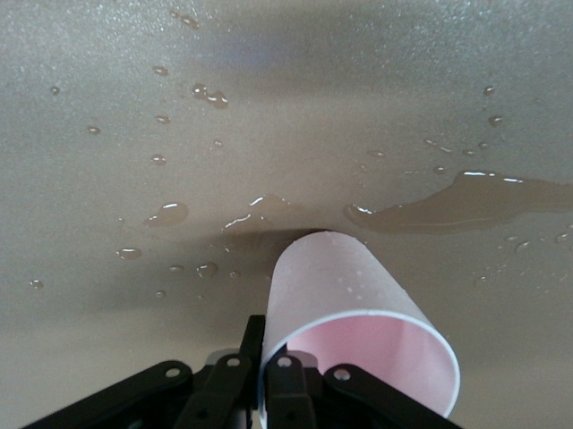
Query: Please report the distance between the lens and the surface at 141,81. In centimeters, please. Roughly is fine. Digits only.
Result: 15
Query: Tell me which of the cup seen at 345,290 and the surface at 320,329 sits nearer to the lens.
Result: cup seen at 345,290
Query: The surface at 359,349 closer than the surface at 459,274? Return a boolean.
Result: true
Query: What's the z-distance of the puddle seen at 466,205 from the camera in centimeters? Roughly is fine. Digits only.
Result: 19
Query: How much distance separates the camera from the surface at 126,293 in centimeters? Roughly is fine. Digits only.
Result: 20
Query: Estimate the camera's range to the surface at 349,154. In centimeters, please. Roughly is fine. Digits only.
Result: 17
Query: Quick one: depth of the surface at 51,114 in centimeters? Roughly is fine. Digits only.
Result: 16
